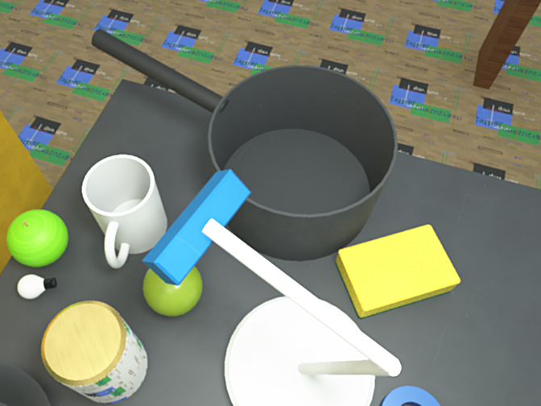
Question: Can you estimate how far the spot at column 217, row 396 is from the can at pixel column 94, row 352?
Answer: Roughly 5.9 inches in a straight line.

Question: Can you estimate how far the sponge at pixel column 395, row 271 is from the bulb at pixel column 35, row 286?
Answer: Roughly 15.5 inches in a straight line.

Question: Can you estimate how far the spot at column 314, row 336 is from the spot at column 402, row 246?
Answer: Roughly 5.5 inches in a straight line.

